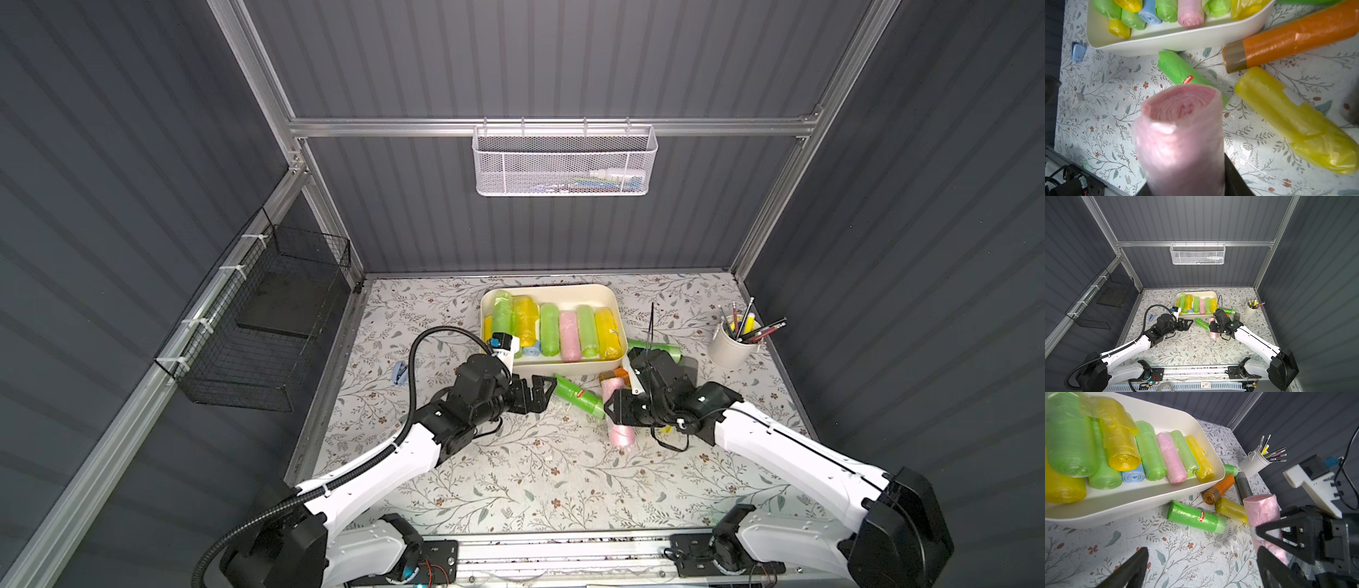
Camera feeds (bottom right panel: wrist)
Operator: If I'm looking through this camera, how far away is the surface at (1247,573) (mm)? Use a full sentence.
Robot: In camera coordinates, the surface at (1247,573) has a depth of 304 mm.
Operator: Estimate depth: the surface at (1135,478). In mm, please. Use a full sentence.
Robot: As far as I can tell, the surface at (1135,478) is 240 mm from the camera.
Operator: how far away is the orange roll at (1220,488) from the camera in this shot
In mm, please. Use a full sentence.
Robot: Along the camera's viewing axis, the orange roll at (1220,488) is 335 mm out.
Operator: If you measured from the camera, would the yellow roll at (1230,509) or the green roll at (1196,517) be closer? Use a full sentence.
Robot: Of the yellow roll at (1230,509) and the green roll at (1196,517), the camera is closer to the green roll.
